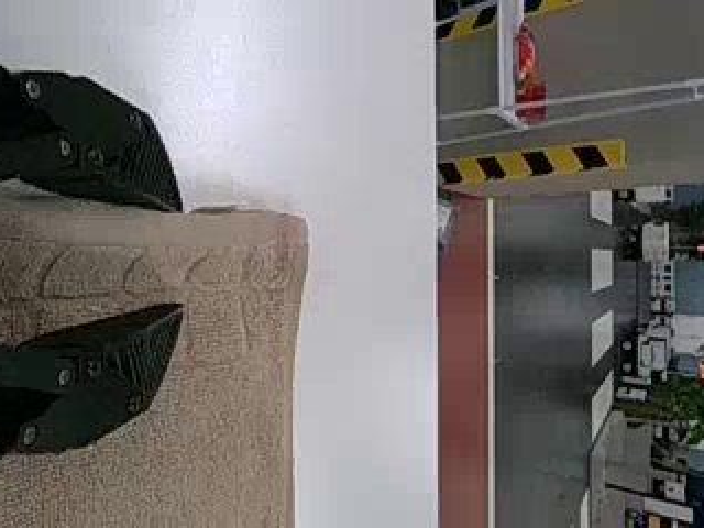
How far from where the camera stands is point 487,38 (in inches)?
78.30

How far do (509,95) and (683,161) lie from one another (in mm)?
693

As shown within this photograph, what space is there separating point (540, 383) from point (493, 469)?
3.643ft

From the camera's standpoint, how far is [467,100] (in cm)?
203.7

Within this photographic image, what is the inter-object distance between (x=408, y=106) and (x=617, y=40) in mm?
1774

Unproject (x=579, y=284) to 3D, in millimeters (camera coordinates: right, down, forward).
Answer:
(2546, 233, 5354)

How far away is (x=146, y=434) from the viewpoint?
193 mm

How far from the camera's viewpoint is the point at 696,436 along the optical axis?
23.982ft

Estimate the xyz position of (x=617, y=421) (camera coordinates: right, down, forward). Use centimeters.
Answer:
(407.7, 242.4, 734.9)

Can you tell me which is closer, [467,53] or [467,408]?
[467,53]

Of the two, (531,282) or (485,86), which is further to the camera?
(531,282)

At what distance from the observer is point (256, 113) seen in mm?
239

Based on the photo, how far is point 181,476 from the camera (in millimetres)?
205

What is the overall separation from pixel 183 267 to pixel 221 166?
0.171ft

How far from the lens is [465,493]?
2838mm

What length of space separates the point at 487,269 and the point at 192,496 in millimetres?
2955

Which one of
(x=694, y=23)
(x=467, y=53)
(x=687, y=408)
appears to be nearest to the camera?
(x=694, y=23)

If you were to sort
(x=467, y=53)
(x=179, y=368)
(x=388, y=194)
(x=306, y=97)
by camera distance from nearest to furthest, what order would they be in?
1. (x=179, y=368)
2. (x=306, y=97)
3. (x=388, y=194)
4. (x=467, y=53)

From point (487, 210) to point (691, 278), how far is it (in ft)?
39.207

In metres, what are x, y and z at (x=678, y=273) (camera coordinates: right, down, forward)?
(8.356, 0.251, 12.215)

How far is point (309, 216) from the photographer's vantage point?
0.273 metres

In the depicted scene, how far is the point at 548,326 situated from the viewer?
164.23 inches

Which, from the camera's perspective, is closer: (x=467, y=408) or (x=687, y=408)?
(x=467, y=408)
